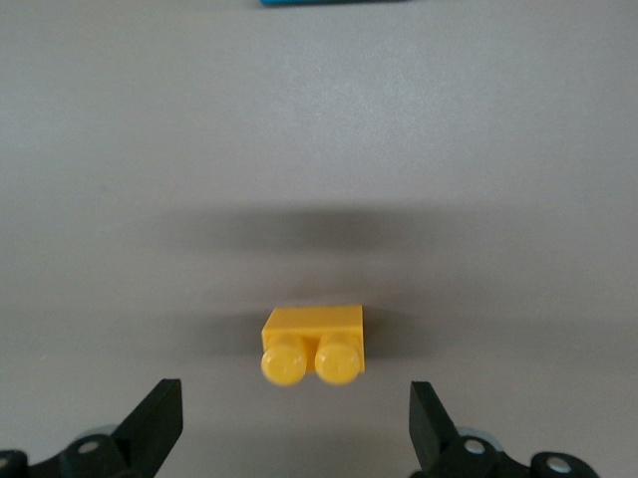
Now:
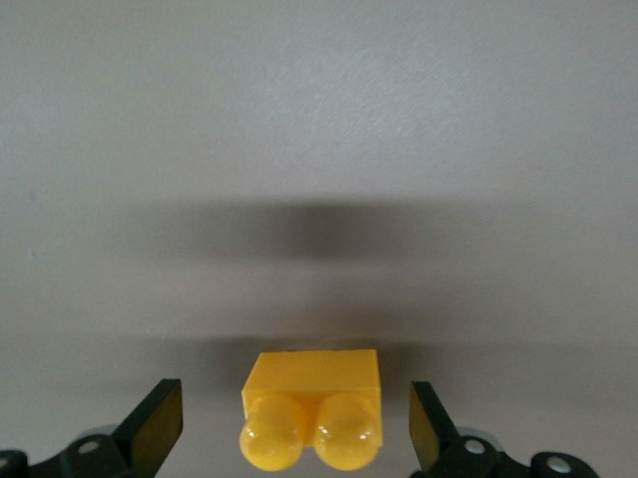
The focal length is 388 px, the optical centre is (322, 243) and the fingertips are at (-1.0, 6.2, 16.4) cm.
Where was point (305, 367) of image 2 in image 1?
[308, 317]
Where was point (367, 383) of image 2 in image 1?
[354, 326]
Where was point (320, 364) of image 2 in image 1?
[320, 315]
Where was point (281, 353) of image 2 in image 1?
[290, 307]
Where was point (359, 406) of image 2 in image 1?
[348, 341]
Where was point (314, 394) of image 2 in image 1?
[315, 333]
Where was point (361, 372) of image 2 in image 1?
[350, 319]
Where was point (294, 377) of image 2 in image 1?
[300, 322]
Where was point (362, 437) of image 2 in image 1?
[349, 360]
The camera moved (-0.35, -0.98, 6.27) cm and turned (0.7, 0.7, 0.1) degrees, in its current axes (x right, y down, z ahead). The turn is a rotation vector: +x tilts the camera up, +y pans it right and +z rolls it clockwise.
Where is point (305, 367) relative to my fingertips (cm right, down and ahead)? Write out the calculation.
Same point in image 1: (308, 317)
Lens distortion: small
Corrected for the turn = (308, 317) rotated by (-0.7, -0.7, -0.1) degrees = (303, 322)
Shift in y = 322 - 367 = -45 px
Pixels from centre = 322 - 243 = 79 px
Depth = (focal length * move down - pixels from centre * move ahead) / shift = (388 * (-0.98) - 79 * 6.27) / (-45) = (-380.24 - 495.33) / (-45) = -875.57 / (-45) = 19.5 cm
Right of the camera = (x - centre x) * depth / focal length = (305 - 322) * 19.5 / 388 = -0.9 cm
Down from the camera = (y - centre y) * depth / focal length = (367 - 243) * 19.5 / 388 = 6.2 cm
Offset = (right, down, depth) - fingertips = (-0.9, 6.2, 19.5) - (-1.0, 6.2, 16.4) = (0.1, 0.0, 3.1) cm
Would closing now pinch that exact spot? no
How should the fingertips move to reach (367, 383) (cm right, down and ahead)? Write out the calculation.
Same point in image 1: (354, 326)
Lens distortion: small
Corrected for the turn = (354, 326) rotated by (-0.7, -0.7, -0.1) degrees = (349, 331)
Shift in y = 331 - 383 = -52 px
Pixels from centre = 331 - 243 = 88 px
Depth = (focal length * move down - pixels from centre * move ahead) / shift = (388 * (-0.98) - 88 * 6.27) / (-52) = (-380.24 - 551.76) / (-52) = -932 / (-52) = 17.9 cm
Right of the camera = (x - centre x) * depth / focal length = (367 - 322) * 17.9 / 388 = 2.1 cm
Down from the camera = (y - centre y) * depth / focal length = (383 - 243) * 17.9 / 388 = 6.5 cm
Offset = (right, down, depth) - fingertips = (2.1, 6.5, 17.9) - (-1.0, 6.2, 16.4) = (3.1, 0.3, 1.5) cm
Would closing now pinch that exact spot? maybe
